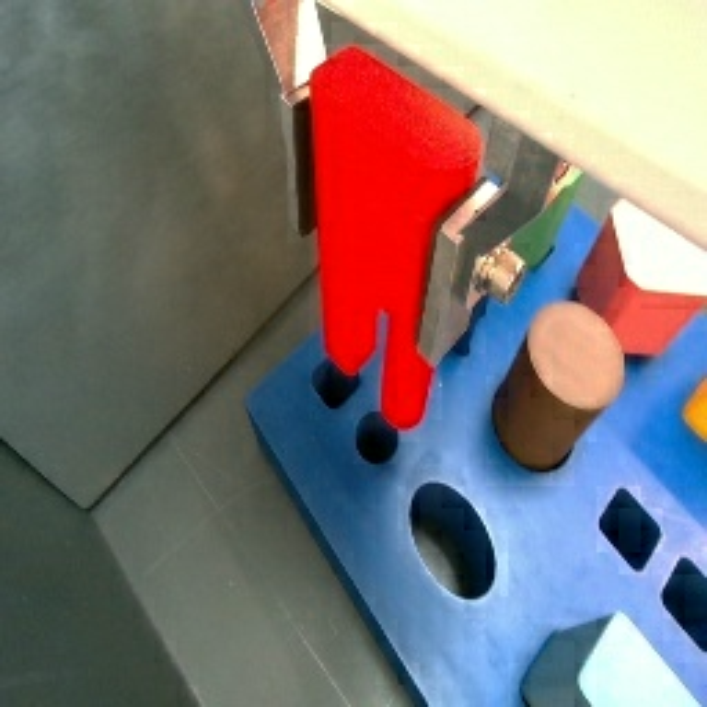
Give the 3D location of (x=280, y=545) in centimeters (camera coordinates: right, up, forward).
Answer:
(-3.7, -8.2, 24.9)

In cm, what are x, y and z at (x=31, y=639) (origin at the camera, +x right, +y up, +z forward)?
(-12.3, -8.3, 16.8)

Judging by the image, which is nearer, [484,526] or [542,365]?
[542,365]

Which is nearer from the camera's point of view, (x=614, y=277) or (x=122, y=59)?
(x=614, y=277)

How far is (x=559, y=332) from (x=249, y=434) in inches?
7.21

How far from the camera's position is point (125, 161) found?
0.807 feet

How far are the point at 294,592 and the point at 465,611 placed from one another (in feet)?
0.316

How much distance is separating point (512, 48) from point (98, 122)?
9.52 inches

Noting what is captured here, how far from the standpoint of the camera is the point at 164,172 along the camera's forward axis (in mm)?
258

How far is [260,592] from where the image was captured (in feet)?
0.784

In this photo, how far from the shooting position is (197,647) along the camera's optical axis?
22.8 centimetres

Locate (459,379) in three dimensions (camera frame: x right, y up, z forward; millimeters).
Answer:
(62, -9, 234)

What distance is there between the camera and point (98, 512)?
25.6cm

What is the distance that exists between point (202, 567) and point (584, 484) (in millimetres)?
205

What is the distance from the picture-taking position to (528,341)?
185 millimetres

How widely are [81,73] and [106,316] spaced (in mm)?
99

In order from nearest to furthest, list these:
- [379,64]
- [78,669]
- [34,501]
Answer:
[379,64] → [78,669] → [34,501]

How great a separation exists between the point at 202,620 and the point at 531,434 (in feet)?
0.607

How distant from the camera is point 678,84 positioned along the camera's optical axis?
0.061 meters

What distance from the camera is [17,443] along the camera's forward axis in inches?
9.06

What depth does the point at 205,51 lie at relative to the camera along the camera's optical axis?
0.866 feet

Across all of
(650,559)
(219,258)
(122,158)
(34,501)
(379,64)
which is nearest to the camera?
(379,64)

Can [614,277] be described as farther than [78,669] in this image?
Yes
